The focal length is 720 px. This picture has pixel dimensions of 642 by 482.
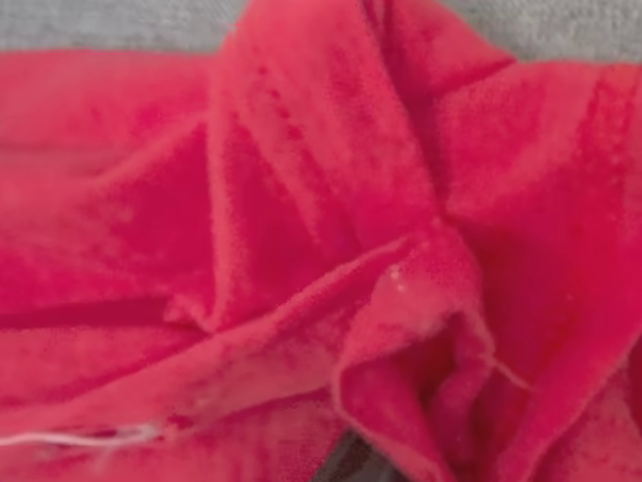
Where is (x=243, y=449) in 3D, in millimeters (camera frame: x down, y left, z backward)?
(30, 10, -109)

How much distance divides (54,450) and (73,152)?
0.045m

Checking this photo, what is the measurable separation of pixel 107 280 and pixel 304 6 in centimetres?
5.2

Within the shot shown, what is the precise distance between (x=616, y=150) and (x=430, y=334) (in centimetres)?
3.3

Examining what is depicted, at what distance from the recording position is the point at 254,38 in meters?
0.104

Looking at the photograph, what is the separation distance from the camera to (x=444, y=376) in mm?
94

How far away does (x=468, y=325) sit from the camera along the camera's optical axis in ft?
0.296

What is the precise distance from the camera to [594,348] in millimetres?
82

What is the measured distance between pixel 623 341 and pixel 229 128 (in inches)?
2.33

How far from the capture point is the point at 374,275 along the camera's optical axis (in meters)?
0.098

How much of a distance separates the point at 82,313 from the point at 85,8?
53mm

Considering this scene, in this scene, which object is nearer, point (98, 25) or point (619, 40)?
point (619, 40)

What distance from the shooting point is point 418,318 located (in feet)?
0.297

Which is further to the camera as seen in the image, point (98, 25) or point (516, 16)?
point (98, 25)

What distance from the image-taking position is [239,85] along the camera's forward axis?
0.342ft

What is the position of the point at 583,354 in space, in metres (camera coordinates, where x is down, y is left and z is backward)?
(0.014, -0.031, -0.083)

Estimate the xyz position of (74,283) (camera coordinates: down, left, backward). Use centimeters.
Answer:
(0.7, 3.6, -12.6)

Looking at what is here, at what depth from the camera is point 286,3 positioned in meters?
0.101

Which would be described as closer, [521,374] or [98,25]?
[521,374]

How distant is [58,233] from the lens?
0.122m
